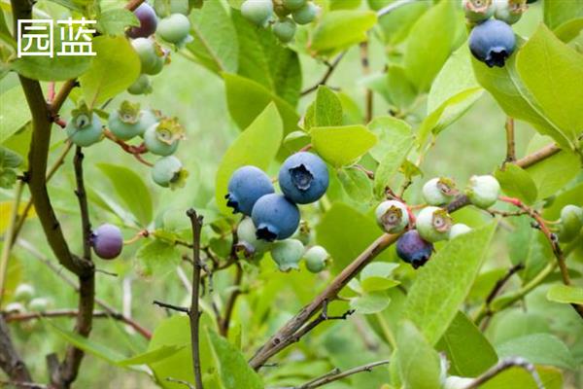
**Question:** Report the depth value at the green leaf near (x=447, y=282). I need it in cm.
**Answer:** 34.3 centimetres.

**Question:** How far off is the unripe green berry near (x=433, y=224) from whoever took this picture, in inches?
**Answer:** 15.5 inches.

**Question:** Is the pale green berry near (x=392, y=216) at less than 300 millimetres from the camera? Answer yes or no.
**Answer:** No.

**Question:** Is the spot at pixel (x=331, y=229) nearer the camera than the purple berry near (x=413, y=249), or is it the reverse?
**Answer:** The purple berry near (x=413, y=249).

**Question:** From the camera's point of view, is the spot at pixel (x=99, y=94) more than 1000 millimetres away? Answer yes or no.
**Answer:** No.

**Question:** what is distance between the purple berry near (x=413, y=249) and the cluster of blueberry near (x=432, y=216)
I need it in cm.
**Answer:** 1.3 centimetres.

